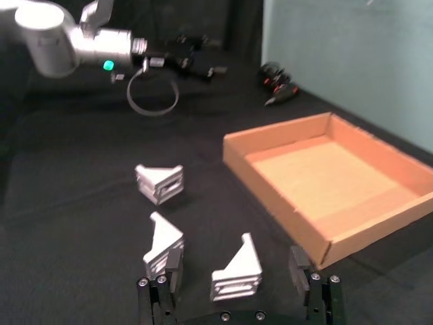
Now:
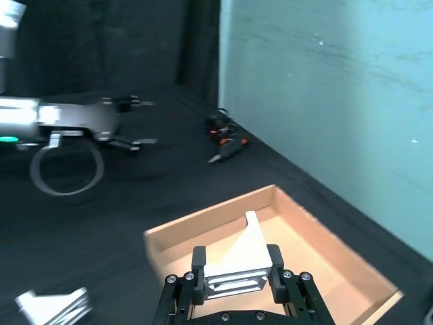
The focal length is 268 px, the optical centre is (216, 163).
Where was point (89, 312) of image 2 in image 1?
[182, 190]
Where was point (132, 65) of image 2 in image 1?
[184, 34]
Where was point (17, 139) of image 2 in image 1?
[113, 67]
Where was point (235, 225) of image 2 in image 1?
[294, 146]
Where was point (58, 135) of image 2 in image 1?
[147, 62]
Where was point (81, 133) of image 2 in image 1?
[162, 64]
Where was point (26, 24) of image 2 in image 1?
out of view
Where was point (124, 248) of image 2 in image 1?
[202, 156]
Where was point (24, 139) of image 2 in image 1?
[119, 66]
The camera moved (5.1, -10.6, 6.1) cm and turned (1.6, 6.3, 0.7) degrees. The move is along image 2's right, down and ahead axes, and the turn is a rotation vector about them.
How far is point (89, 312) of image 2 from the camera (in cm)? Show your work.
In image 1: (182, 190)
Lens distortion: small
With the camera's turn undone = (182, 190) rotated by (-1.6, -6.3, -0.7) degrees = (152, 199)
Disparity in y = 199 - 312 = -113 px
Pixels from centre = 199 - 163 = 36 px
Depth = (focal length * move down - pixels from centre * move ahead) / disparity = (268 * (-10.6) - 36 * 6.1) / (-113) = (-2840.8 - 219.6) / (-113) = -3060.4 / (-113) = 27.1 cm
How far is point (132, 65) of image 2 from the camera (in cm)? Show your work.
In image 1: (184, 34)
Lens distortion: small
With the camera's turn undone = (184, 34) rotated by (-1.6, -6.3, -0.7) degrees = (153, 41)
Disparity in y = 41 - 65 = -24 px
Pixels from centre = 41 - 163 = -122 px
Depth = (focal length * move down - pixels from centre * move ahead) / disparity = (268 * (-10.6) - (-122) * 6.1) / (-24) = (-2840.8 - (-744.2)) / (-24) = -2096.6 / (-24) = 87.4 cm
